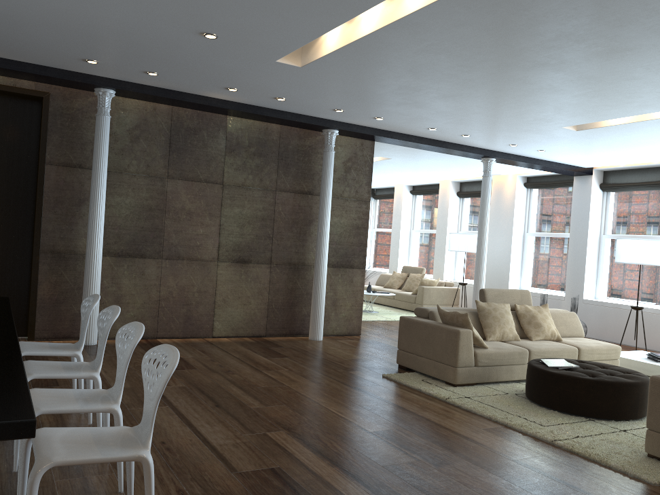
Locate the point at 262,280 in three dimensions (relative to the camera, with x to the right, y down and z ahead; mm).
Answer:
(-915, 451, 8163)

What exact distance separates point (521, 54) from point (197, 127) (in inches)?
167

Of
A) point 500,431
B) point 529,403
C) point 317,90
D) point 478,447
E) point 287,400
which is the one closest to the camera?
point 478,447

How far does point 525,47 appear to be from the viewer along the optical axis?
187 inches

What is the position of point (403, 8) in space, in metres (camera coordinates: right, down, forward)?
(0.53, -1.71, 4.32)

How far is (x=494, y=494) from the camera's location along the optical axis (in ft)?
11.1

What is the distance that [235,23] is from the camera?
15.4 feet

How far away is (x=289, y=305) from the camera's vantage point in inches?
330

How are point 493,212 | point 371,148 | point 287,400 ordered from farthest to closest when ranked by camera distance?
point 493,212 → point 371,148 → point 287,400

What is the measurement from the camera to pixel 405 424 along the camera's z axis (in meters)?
4.61

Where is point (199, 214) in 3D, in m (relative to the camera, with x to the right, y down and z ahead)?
(-1.67, -0.42, 7.70)

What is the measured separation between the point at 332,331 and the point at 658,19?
586 cm

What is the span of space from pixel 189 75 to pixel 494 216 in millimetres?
8195

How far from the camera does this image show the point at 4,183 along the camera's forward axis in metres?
6.83

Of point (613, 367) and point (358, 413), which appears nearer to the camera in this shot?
point (358, 413)

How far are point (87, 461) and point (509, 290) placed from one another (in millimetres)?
5808

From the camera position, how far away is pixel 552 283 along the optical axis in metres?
11.8

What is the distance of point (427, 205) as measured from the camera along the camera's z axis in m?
15.4

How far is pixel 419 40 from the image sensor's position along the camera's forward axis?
477 centimetres

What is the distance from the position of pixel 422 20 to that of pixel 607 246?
7882 mm

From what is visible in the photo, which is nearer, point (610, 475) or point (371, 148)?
point (610, 475)

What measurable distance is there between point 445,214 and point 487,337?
25.6 ft

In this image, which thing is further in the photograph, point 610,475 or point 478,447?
point 478,447
